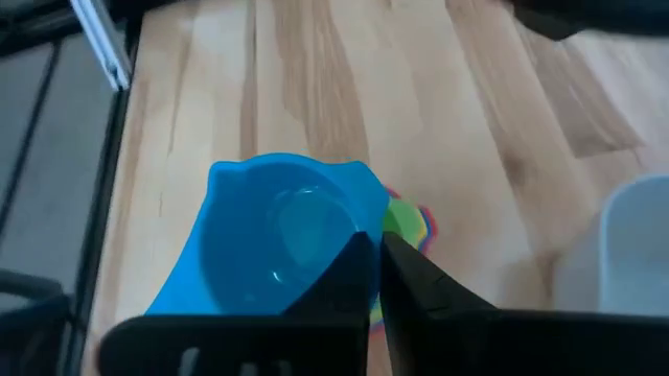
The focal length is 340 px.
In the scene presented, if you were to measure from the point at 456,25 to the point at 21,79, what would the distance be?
48.1 cm

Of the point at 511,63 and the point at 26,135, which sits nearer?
the point at 511,63

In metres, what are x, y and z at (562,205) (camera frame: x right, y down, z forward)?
(0.138, 0.009, 0.209)

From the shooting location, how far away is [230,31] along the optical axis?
339 millimetres

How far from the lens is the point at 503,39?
0.26 m

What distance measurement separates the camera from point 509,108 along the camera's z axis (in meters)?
0.24

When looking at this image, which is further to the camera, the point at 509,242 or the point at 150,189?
the point at 150,189

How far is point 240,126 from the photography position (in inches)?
11.40

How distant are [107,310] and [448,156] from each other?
278 mm

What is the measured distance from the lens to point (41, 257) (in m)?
0.28

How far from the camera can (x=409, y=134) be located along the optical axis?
25.1 centimetres

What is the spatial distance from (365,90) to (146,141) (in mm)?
204

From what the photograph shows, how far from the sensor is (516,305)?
0.638 feet

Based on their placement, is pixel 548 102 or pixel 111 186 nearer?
pixel 548 102

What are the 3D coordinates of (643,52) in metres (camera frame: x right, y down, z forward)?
(0.210, -0.097, 0.234)

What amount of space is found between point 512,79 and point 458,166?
0.267ft

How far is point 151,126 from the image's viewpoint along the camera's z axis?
1.031 ft
